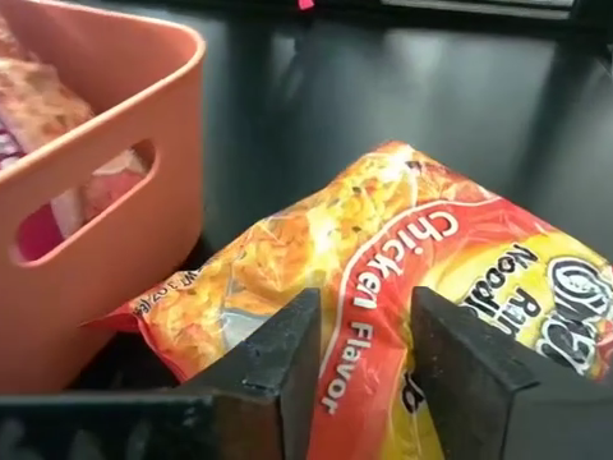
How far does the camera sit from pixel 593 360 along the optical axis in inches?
3.84

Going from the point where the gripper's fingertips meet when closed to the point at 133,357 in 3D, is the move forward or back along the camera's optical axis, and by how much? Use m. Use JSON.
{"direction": "forward", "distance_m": 0.033}

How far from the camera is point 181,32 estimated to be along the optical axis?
0.143 meters

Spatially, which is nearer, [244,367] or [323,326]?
[244,367]

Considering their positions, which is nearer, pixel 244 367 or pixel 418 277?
pixel 244 367

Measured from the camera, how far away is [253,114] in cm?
26.5

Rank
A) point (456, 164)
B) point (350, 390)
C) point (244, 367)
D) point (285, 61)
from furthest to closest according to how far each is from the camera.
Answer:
point (285, 61)
point (456, 164)
point (350, 390)
point (244, 367)

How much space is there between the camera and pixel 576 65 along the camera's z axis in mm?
334

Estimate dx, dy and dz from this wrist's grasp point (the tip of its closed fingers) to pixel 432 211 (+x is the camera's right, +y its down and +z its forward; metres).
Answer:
(0.022, -0.026, 0.014)

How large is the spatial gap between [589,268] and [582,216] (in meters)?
0.096

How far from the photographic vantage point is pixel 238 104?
0.903 ft

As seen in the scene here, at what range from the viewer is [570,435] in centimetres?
4.5

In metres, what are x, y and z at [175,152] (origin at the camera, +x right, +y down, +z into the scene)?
(-0.041, -0.024, 0.134)

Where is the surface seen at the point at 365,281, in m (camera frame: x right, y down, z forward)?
(0.015, 0.013, 0.106)

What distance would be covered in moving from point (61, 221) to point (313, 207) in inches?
3.09

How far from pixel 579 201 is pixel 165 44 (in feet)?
0.660

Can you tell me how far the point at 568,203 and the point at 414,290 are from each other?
14.5 cm

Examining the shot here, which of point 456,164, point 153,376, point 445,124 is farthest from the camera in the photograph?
point 445,124

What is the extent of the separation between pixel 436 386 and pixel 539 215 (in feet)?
0.467

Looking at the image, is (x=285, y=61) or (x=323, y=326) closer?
(x=323, y=326)

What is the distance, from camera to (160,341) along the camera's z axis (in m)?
0.110

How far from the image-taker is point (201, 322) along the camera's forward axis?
0.110 m

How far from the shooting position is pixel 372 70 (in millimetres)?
317

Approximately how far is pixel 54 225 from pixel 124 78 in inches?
2.71

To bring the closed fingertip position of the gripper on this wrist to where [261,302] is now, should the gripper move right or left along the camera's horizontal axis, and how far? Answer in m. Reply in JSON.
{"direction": "left", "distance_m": 0.028}

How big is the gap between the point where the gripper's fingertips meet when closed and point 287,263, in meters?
0.024

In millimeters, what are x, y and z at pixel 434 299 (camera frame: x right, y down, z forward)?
(30, 16, 94)
